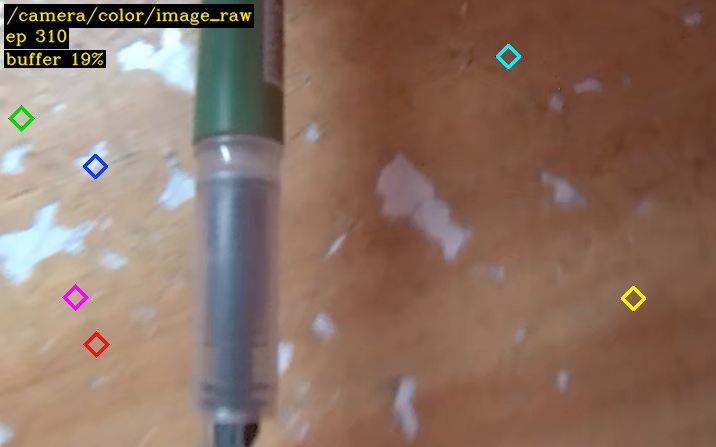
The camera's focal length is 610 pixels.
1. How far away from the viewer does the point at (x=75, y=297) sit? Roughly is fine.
Estimated at 4 inches.
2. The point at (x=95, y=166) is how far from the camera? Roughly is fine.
4 inches or so.
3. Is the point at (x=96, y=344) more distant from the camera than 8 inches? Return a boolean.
false
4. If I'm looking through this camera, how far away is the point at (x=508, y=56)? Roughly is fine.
Looks like 5 inches.
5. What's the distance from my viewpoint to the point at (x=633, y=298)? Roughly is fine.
Looks like 5 inches.
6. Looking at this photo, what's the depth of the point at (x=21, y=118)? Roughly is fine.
The point at (x=21, y=118) sits about 4 inches away.
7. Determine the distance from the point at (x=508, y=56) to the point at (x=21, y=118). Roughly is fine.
It's about 4 inches.
